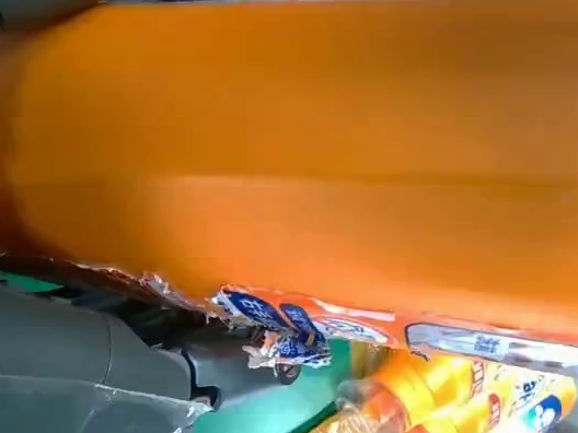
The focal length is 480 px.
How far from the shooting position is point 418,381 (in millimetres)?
366

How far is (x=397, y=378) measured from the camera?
0.369 meters

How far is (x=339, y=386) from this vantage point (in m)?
0.386

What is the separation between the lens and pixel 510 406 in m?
0.451

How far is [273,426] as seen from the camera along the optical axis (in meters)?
0.382

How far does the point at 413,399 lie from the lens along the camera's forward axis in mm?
362

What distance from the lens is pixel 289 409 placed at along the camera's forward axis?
0.385 metres

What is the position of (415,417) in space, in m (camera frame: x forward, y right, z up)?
(0.363, 0.095, -0.153)

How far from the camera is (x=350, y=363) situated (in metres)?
0.406

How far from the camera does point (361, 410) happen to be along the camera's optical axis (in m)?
0.363
